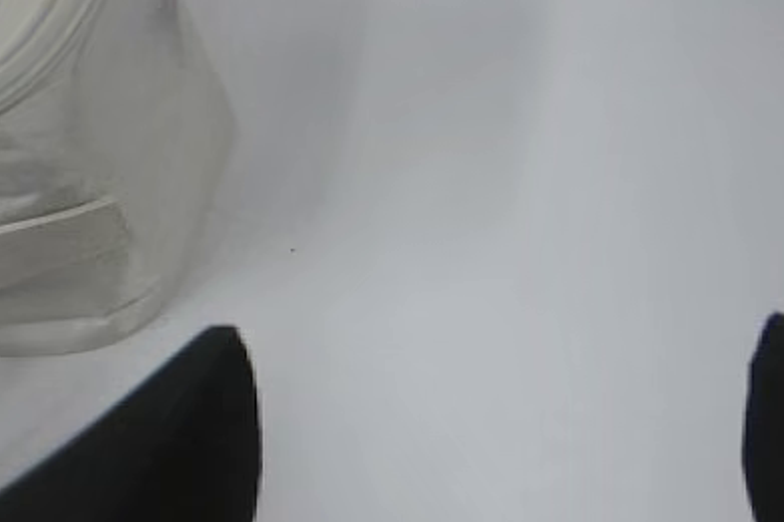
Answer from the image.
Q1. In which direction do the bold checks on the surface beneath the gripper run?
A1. The surface has no bold checks, as it is plain and pale.

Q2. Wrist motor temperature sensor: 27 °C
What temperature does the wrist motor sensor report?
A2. The wrist motor sensor reports a temperature of 27 °C.

Q3. Is the spot at (15, 151) at a distance of less than 9 centimetres from the tips of the gripper fingers? Return a boolean.
A3. False

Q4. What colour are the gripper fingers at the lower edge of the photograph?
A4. The gripper fingers are black.

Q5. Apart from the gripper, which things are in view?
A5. A clear container with a pale lid and a pale surface with a tiny dark speck are in view.

